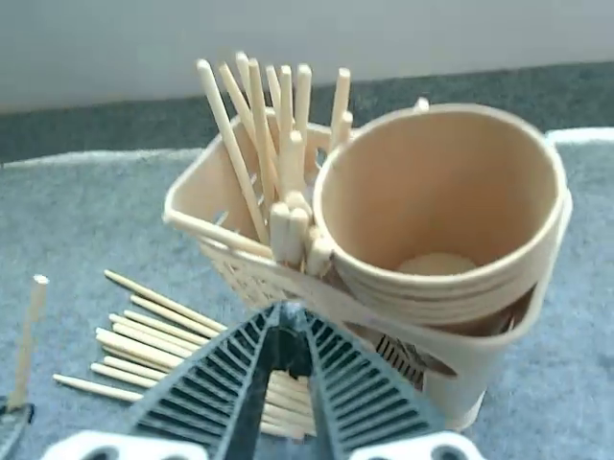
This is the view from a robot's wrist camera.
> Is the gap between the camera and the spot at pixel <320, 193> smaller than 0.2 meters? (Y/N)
Y
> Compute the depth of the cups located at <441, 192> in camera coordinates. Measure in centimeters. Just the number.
17.5
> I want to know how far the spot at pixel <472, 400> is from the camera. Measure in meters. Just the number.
0.203
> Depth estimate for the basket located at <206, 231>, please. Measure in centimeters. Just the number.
17.1
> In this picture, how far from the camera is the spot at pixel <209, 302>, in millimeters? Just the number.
335
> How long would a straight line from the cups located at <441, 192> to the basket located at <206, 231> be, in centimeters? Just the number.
9.6
